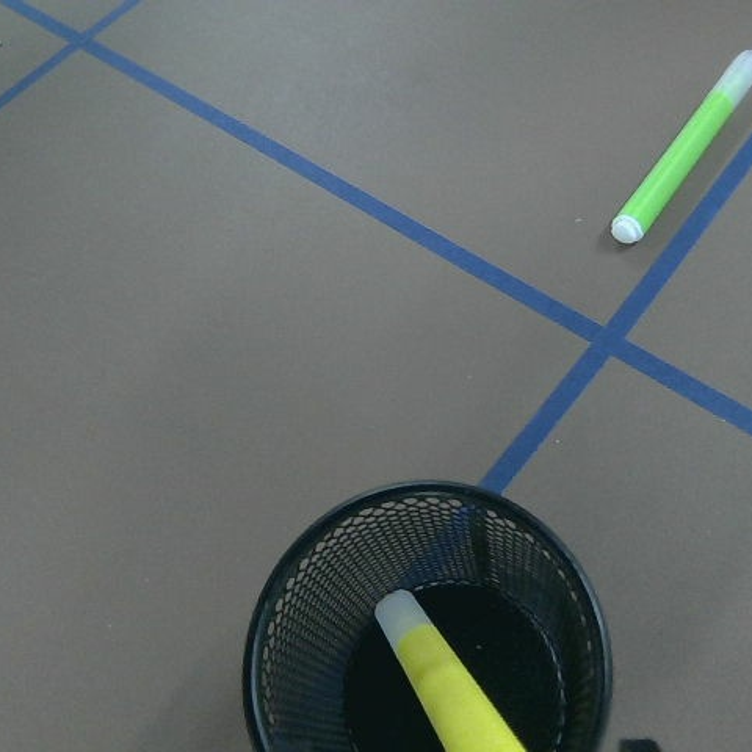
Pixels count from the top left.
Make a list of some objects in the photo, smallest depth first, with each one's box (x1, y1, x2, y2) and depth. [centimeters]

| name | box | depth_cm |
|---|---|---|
| yellow marker | [374, 591, 525, 752] | 18.7 |
| black mesh cup | [243, 481, 611, 752] | 26.7 |

